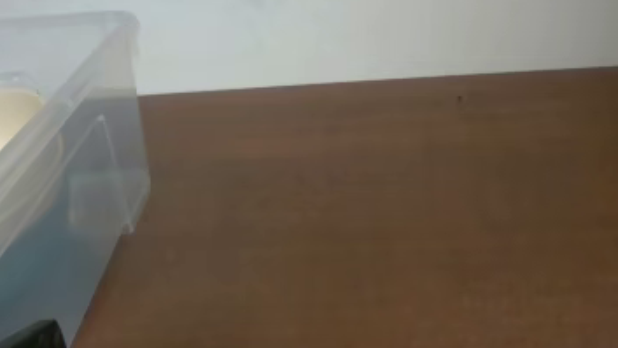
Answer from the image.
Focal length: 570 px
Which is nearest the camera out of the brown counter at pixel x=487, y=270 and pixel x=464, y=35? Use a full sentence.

Between pixel x=464, y=35 and the brown counter at pixel x=487, y=270, the nearer to the camera turns out to be the brown counter at pixel x=487, y=270.

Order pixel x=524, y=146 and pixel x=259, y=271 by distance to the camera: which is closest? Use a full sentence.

Between pixel x=524, y=146 and pixel x=259, y=271, the one more in the foreground is pixel x=259, y=271.

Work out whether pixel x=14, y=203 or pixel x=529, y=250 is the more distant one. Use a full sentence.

From the camera's viewpoint, the farther of pixel x=14, y=203 and pixel x=529, y=250 is pixel x=529, y=250.

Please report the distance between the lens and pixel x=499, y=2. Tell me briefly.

Pixel x=499, y=2 lies at roughly 558 mm from the camera.

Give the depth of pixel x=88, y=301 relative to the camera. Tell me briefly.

The scene depth at pixel x=88, y=301 is 362 mm.

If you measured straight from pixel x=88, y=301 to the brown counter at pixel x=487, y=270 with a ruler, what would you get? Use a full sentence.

The Euclidean distance from pixel x=88, y=301 to the brown counter at pixel x=487, y=270 measures 249 mm.

